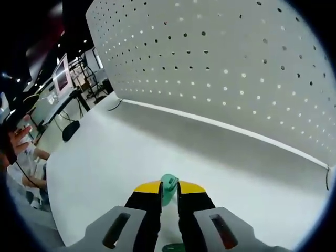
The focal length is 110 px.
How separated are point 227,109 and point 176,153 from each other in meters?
0.11

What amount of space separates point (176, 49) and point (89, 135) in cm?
30.5

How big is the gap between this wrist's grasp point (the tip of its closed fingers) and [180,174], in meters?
0.02

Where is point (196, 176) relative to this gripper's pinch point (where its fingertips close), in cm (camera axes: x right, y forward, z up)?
(2.5, 1.0, -0.7)

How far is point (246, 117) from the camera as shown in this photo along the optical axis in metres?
0.14

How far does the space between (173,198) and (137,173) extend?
67 millimetres

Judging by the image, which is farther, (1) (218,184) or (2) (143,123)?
(2) (143,123)

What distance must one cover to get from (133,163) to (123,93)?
0.23 meters

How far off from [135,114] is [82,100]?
2.048 feet

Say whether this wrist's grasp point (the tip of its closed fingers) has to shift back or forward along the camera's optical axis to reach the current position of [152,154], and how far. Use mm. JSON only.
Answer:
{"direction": "forward", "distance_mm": 50}

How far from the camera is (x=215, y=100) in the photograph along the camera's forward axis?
15.8cm

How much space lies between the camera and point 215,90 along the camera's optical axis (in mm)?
146

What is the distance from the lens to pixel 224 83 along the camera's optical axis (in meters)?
0.13

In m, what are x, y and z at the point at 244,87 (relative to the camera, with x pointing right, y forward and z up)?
(0.098, 0.114, 0.056)

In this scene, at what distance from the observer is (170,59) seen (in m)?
0.15

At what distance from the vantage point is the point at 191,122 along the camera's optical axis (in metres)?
0.21

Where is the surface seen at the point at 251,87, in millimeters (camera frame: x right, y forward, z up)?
(105, 107, 55)

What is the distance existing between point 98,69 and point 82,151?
6.52m

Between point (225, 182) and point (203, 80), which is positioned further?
point (203, 80)

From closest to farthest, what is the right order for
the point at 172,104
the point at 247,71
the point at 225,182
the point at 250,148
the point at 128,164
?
1. the point at 247,71
2. the point at 225,182
3. the point at 250,148
4. the point at 128,164
5. the point at 172,104

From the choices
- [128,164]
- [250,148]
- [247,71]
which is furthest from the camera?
[128,164]

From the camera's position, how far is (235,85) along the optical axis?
120 millimetres

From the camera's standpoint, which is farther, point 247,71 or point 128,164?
point 128,164

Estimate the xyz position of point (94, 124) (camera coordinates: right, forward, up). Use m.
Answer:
(-0.241, 0.295, 0.017)

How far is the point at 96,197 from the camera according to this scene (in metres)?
0.13

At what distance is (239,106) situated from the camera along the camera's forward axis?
0.452ft

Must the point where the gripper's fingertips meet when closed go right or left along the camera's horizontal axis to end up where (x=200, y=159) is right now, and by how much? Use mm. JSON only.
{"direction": "right", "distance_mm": 34}
